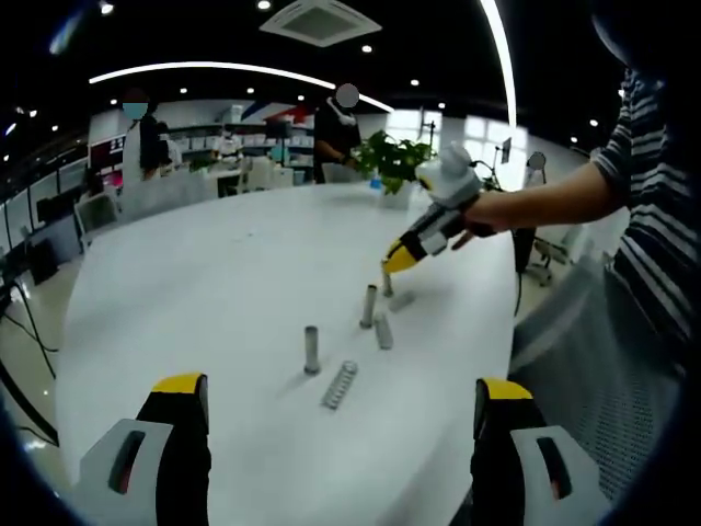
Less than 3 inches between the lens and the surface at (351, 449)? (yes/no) No.
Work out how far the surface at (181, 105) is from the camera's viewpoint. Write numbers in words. One hundred six inches.
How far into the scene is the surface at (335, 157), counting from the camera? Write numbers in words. Fifty-six inches.
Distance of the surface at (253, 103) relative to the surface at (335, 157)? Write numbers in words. One hundred sixty-seven inches.
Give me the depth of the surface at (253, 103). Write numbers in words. One hundred fifty inches.
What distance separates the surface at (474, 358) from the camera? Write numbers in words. Nine inches.
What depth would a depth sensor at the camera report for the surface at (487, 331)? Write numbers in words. Eleven inches.
